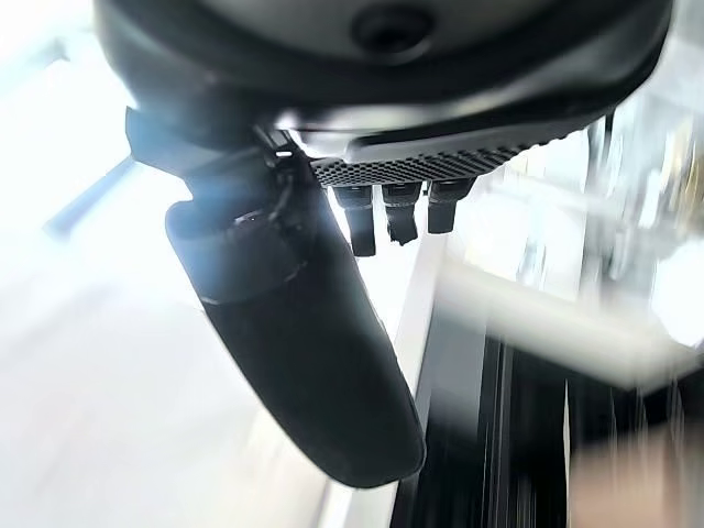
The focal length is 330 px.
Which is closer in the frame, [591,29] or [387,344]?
[591,29]

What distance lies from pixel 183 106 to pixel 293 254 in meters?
0.030

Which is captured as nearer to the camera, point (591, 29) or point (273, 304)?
point (591, 29)

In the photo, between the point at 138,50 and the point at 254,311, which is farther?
the point at 254,311

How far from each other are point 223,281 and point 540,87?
0.201 feet

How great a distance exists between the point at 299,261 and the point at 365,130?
0.027 metres

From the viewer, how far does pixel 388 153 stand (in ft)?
0.215

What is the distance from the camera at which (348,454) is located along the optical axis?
0.083 metres

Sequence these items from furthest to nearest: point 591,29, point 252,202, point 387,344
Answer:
point 387,344 → point 252,202 → point 591,29

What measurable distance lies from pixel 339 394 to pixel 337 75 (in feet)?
0.208

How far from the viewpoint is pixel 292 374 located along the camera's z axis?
0.240 feet

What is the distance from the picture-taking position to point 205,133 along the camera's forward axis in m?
0.055

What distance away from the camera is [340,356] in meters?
0.074

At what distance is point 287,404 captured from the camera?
7.7 centimetres

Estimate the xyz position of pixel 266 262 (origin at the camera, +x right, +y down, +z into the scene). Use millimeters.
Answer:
(-17, -2, 66)

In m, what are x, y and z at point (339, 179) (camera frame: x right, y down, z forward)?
(-0.003, -0.026, 0.091)

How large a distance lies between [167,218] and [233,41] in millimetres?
35

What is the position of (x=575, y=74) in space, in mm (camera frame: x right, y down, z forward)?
(31, -27, 45)

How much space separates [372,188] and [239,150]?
8.8 centimetres

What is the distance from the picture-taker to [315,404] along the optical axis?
0.077 m

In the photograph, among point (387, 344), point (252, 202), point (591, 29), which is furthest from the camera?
point (387, 344)

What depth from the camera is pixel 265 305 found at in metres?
0.067

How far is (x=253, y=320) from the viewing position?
67mm
